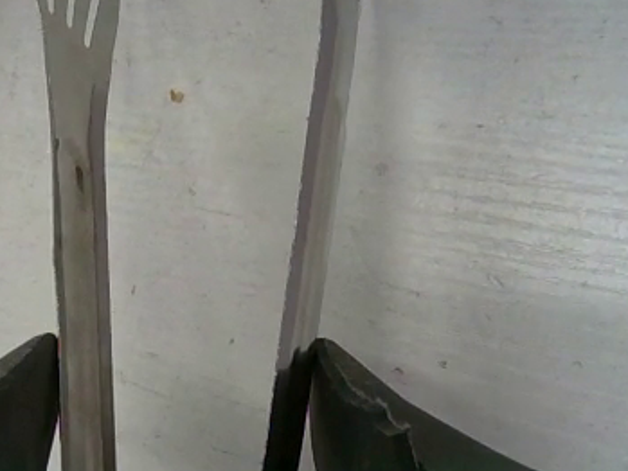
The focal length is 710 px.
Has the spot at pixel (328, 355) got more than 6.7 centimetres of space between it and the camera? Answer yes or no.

Yes

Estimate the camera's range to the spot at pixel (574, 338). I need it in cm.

The camera is 16.3 centimetres from the spot at pixel (574, 338).

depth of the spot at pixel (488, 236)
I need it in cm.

17.1 centimetres.

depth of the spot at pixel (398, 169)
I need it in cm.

Estimated at 18.0 centimetres.

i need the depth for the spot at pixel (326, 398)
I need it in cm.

12.9 centimetres, roughly.

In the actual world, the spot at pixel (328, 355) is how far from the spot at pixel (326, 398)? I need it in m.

Estimated: 0.010 metres.

